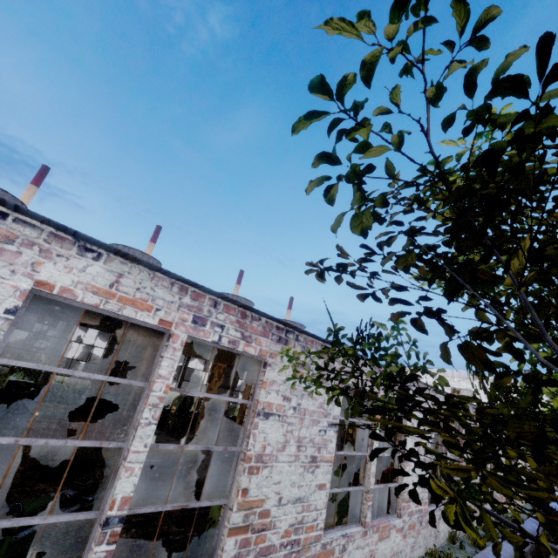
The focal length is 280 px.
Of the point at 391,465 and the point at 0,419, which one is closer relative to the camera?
the point at 0,419

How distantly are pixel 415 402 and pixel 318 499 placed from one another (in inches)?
220

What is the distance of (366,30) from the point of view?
120 centimetres

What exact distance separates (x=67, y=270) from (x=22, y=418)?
42.6ft

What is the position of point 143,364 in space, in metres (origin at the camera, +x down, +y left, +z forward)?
(3.83, 6.05, 12.45)

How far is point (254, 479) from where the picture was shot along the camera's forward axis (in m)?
4.87

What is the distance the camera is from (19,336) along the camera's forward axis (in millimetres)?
19219

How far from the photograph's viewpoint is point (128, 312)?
3.80 metres

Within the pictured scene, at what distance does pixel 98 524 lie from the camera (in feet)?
11.3

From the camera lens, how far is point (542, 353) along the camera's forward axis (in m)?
4.69

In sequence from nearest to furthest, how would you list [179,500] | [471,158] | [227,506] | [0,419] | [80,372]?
[80,372] → [471,158] → [227,506] → [179,500] → [0,419]

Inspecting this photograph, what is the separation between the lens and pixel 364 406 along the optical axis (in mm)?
4059

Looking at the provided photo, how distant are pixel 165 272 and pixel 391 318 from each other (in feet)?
10.9

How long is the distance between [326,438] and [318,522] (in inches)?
62.1

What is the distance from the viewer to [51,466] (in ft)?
27.2

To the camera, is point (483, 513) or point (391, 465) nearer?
point (483, 513)

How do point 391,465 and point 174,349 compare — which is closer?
point 174,349

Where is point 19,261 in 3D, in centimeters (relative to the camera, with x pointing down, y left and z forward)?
(-19, 289, 311)

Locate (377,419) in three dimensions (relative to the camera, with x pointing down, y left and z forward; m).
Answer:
(0.69, -0.48, 1.37)

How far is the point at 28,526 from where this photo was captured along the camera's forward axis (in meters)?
3.87

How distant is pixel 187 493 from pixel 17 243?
623 cm

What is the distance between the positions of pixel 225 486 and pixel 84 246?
33.0 feet

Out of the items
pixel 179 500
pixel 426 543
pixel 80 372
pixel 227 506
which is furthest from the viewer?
pixel 426 543
